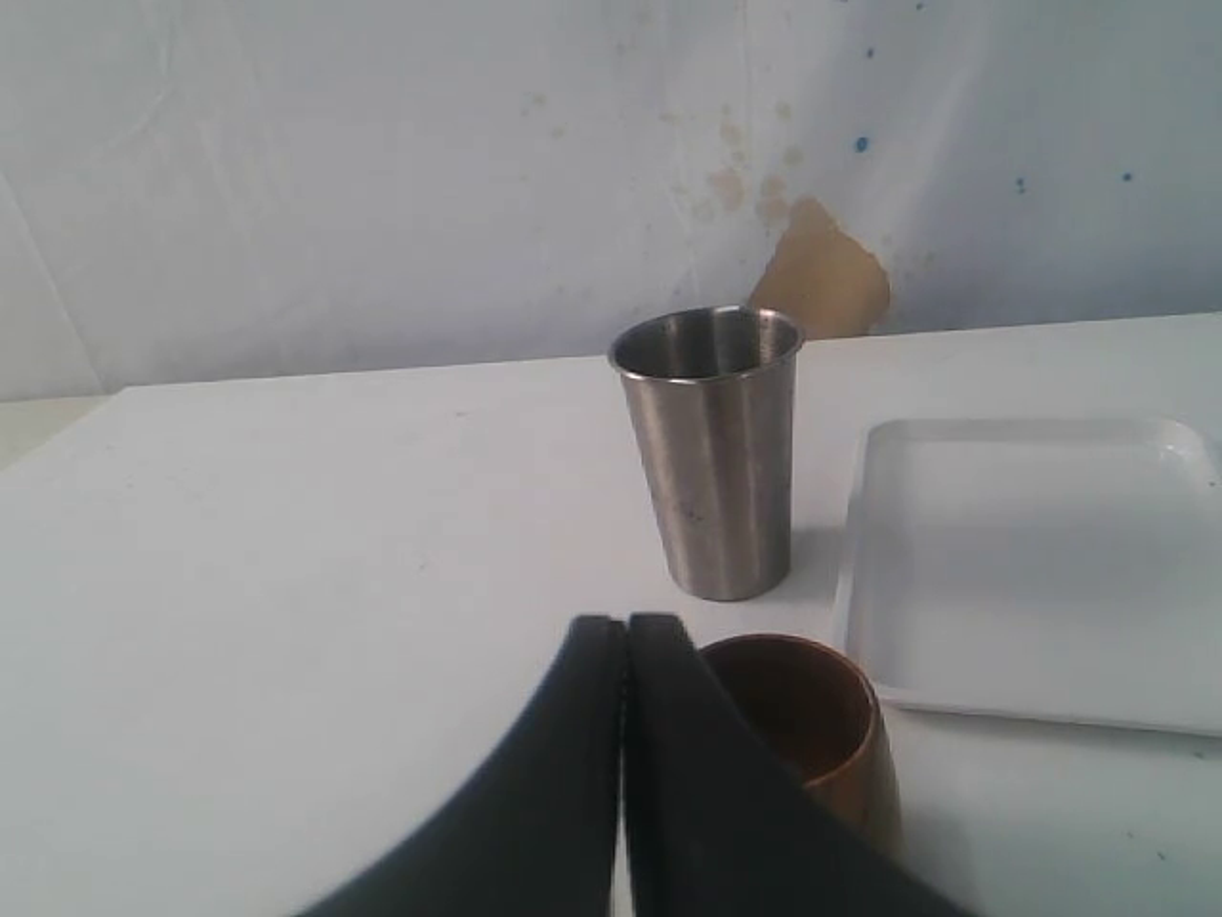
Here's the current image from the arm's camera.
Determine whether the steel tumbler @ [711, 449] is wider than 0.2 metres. No.
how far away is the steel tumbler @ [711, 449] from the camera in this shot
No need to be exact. 38 centimetres.
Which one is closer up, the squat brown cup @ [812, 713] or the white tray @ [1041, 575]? The squat brown cup.
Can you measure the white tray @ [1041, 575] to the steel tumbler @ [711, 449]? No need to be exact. 16 centimetres.
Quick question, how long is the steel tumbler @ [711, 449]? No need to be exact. 14 centimetres.
